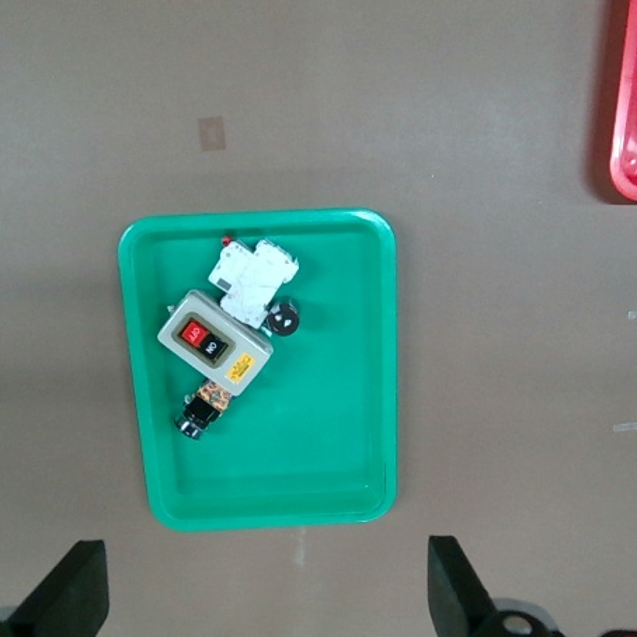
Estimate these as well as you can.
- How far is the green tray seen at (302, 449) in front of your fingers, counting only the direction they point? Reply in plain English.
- 0.429 m.
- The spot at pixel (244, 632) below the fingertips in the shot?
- Yes.
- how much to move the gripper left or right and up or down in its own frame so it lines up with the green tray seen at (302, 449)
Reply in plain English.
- It's 0.007 m right and 0.093 m down in the gripper's frame.
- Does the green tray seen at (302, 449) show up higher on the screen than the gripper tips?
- Yes.
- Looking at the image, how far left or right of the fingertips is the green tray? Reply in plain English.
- Roughly 0.007 m right.
